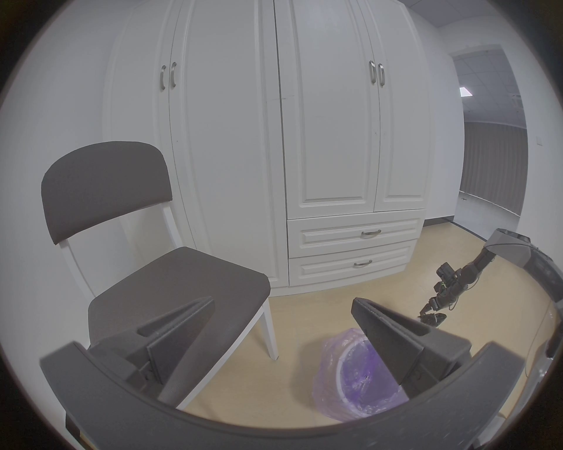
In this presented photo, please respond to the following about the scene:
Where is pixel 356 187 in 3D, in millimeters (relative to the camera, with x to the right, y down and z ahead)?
(306, -158, 572)

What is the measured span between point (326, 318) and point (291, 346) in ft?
0.701

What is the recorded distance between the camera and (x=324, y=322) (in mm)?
618

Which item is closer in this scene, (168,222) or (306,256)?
(168,222)

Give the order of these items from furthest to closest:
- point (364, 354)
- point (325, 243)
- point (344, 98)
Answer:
point (325, 243)
point (344, 98)
point (364, 354)

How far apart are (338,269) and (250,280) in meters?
0.569

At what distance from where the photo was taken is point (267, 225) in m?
0.599

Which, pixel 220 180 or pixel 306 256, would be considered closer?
pixel 220 180

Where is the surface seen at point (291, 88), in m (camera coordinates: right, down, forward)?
(0.032, -0.467, 0.404)

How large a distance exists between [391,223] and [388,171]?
0.259 m

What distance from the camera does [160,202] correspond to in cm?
39.6

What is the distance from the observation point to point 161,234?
0.557 meters

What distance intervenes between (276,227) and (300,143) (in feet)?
1.073

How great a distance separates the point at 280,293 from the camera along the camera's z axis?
2.532ft

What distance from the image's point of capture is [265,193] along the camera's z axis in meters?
0.547

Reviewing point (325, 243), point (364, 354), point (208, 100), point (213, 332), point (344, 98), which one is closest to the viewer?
point (213, 332)

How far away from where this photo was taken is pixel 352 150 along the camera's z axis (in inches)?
20.12

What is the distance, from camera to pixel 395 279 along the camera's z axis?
0.787 m

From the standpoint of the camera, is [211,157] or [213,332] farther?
[211,157]

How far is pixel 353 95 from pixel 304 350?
1.010m

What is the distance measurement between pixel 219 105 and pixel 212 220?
42.1cm

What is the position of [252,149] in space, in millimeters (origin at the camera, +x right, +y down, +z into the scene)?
(-99, -261, 480)

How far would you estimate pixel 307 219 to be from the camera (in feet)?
1.976
